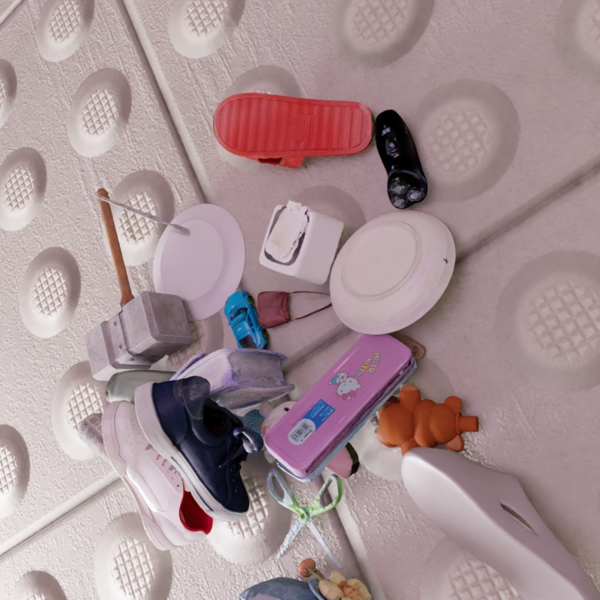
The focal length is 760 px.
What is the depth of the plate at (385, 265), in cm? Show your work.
Edge pixels: (330, 272), (453, 272)
Physical span parallel to the image plane ≈ 15.8 cm
Apparent span = 453 - 330 = 123 px
Depth = focal length · physical span / apparent span = 760 · 15.8 / 123 = 97.6 cm
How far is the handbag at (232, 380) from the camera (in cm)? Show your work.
Edge pixels: (172, 380), (275, 352)
Physical span parallel to the image plane ≈ 14.6 cm
Apparent span = √((275 - 172)² + (380 - 352)²) = 107 px
Depth = focal length · physical span / apparent span = 760 · 14.6 / 107 = 103.7 cm
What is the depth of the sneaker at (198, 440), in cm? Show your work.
Edge pixels: (142, 384), (245, 514)
Physical span parallel to the image plane ≈ 21.5 cm
Apparent span = √((245 - 142)² + (514 - 384)²) = 166 px
Depth = focal length · physical span / apparent span = 760 · 21.5 / 166 = 98.4 cm
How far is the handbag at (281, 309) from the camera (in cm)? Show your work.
Edge pixels: (257, 312), (329, 294)
Physical span parallel to the image plane ≈ 10.5 cm
Apparent span = √((329 - 257)² + (312 - 294)²) = 74 px
Depth = focal length · physical span / apparent span = 760 · 10.5 / 74 = 107.8 cm
